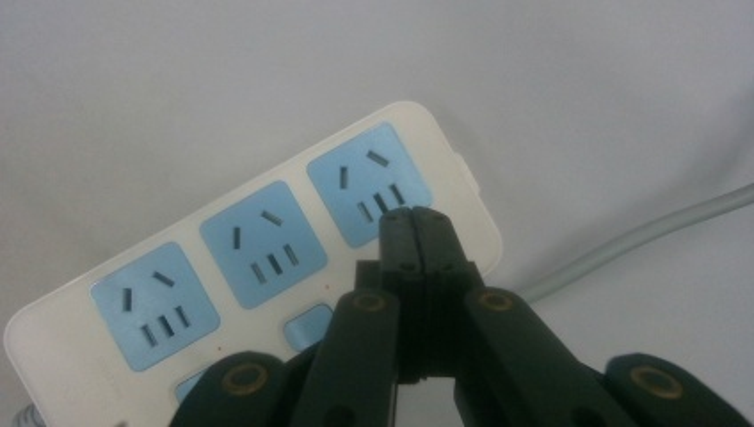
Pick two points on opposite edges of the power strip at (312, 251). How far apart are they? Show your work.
True size: about 16.6 cm
Opposite edges: (31, 392), (469, 173)
Size in pixels = sqrt((469 - 31)^2 + (392 - 173)^2) = 490 px
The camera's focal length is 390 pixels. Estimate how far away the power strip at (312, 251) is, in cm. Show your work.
Distance = focal length * true size / size in pixels = 390 * 16.6 / 490 = 13.2 cm
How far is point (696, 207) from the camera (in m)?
0.152
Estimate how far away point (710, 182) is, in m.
0.173
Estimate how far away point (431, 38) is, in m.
0.170
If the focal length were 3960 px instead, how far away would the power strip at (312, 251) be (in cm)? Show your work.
Distance = focal length * true size / size in pixels = 3960 * 16.6 / 490 = 134.2 cm
